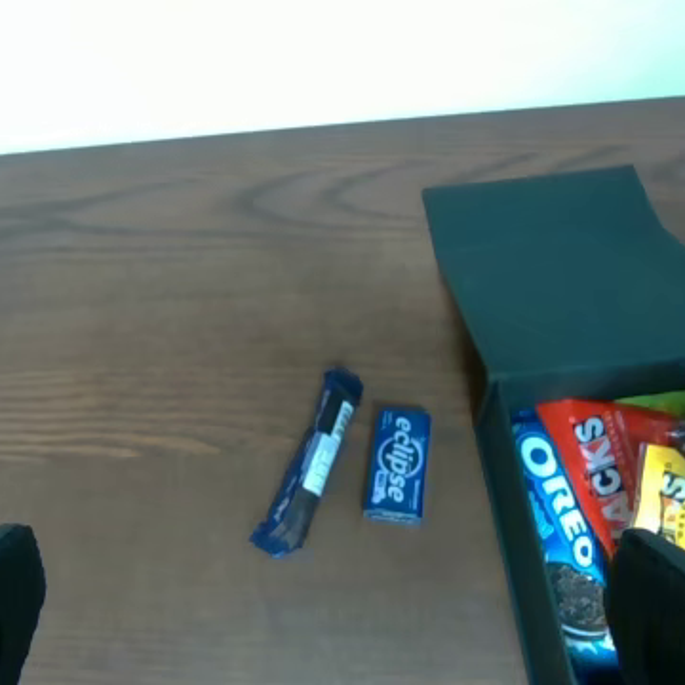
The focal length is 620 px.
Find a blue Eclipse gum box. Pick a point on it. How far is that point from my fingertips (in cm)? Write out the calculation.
Where the fingertips would meet: pixel (312, 561), depth ~ 9.5 cm
Blue Eclipse gum box: pixel (404, 425), depth ~ 44.5 cm
Ahead = object depth - fingertip depth = 44.5 - 9.5 = 35.0 cm
Right of the fingertips ~ 6.3 cm
Down from the fingertips ~ 2.6 cm
Distance = sqrt(ahead**2 + right**2 + down**2) = sqrt(35.0**2 + 6.3**2 + 2.6**2) = 35.7 cm
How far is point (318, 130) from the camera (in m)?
0.642
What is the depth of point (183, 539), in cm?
44.0
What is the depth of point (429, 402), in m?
0.477
